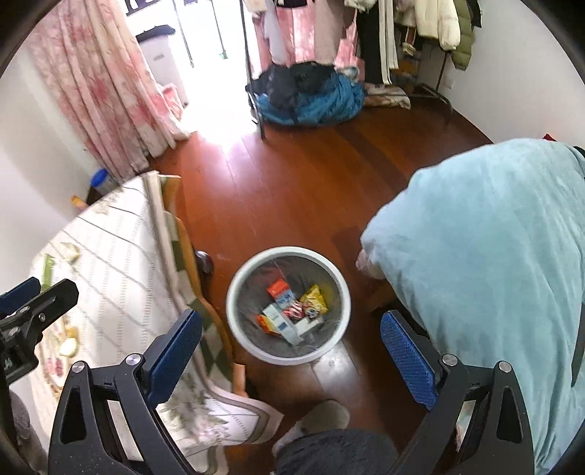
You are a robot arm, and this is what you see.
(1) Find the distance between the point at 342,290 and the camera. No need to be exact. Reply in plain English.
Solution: From where the picture was taken, the point at 342,290 is about 43 centimetres away.
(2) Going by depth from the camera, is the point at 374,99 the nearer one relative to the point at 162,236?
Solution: No
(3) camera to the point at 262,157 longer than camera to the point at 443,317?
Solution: Yes
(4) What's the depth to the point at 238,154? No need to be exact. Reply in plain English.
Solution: Seen from the camera, the point at 238,154 lies at a depth of 104 centimetres.
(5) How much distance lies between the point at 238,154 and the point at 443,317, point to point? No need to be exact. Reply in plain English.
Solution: The actual distance between the point at 238,154 and the point at 443,317 is close to 109 centimetres.
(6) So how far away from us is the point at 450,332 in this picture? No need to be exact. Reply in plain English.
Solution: The camera sees the point at 450,332 at a depth of 18 centimetres.
